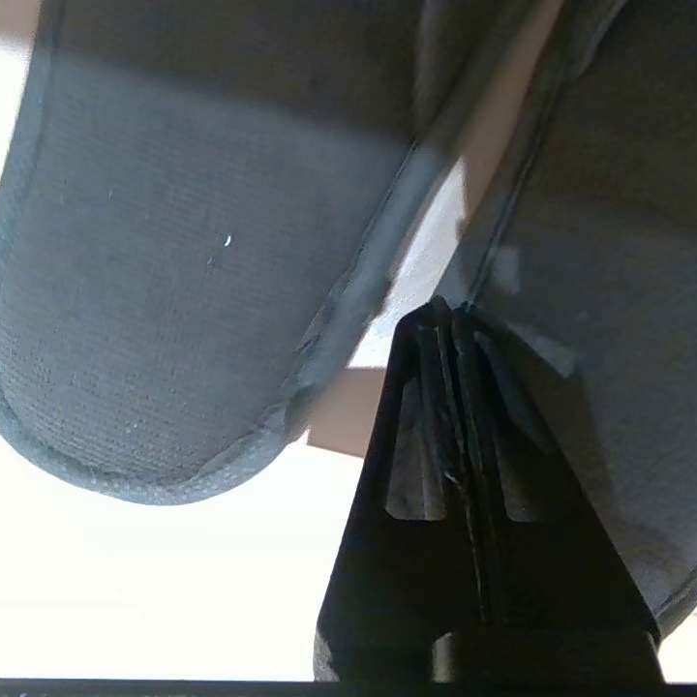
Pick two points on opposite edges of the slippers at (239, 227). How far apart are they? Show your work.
Actual size: about 8.2 cm
Opposite edges: (4, 169), (394, 266)
Size in the image = sqrt((394 - 4)^2 + (266 - 169)^2) = 402 px
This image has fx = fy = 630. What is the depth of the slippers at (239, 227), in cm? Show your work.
Depth = focal length * actual size / size in the image = 630 * 8.2 / 402 = 12.9 cm
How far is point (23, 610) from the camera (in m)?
0.231
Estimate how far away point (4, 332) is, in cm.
12.7
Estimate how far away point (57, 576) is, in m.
0.230
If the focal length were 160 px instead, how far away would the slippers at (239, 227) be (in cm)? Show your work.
Depth = focal length * actual size / size in the image = 160 * 8.2 / 402 = 3.3 cm
